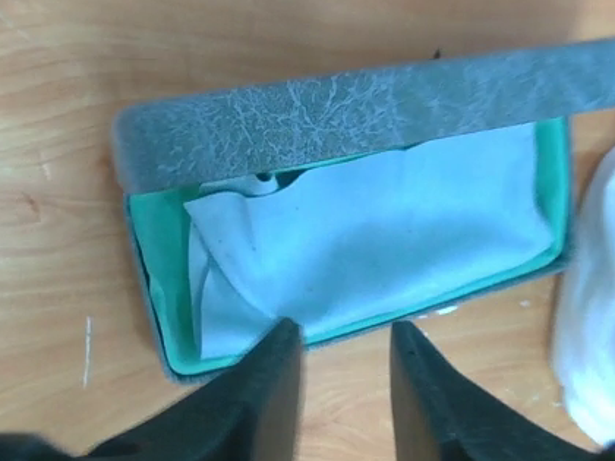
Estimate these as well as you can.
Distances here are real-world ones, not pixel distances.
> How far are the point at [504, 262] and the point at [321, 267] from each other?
2.8 inches
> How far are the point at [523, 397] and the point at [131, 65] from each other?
8.1 inches
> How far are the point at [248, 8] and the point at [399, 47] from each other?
2.1 inches
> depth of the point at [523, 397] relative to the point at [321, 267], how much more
2.3 inches
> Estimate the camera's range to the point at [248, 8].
8.0 inches
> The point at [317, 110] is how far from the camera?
5.0 inches
